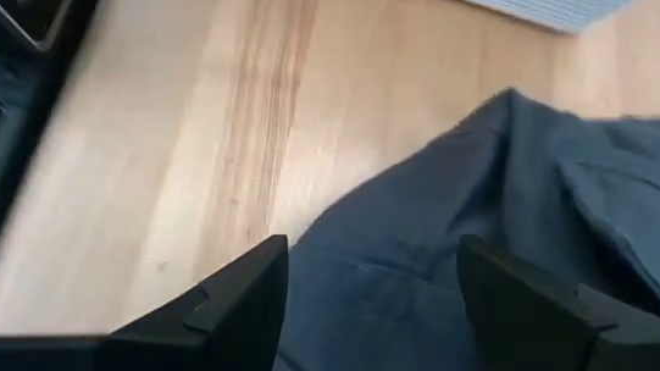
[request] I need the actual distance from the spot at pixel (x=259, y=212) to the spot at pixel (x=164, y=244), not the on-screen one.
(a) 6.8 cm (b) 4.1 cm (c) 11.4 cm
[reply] (b)
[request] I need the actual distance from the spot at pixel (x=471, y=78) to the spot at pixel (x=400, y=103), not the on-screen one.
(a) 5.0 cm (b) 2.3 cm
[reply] (a)
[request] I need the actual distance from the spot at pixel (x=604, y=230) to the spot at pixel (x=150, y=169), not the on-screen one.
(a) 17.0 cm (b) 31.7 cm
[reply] (a)
